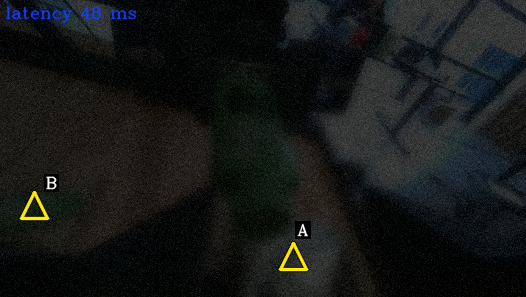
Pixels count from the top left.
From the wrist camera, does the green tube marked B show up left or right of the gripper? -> left
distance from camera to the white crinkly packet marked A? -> 30.5 centimetres
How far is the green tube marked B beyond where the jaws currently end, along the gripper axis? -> 13.8 centimetres
